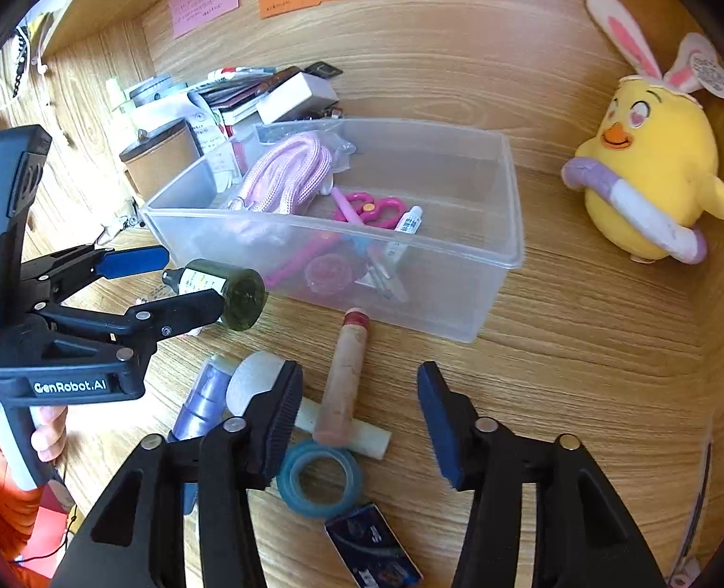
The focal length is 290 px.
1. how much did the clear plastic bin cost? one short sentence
i can't tell what the bin cost from a photo.
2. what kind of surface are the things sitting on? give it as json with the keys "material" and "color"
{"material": "wood or wood-look", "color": "light brown"}
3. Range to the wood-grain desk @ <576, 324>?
From the viewpoint of this photo, the wood-grain desk @ <576, 324> is 16.0 centimeters away.
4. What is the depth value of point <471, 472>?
The depth of point <471, 472> is 6.2 centimeters.
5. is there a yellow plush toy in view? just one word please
yes
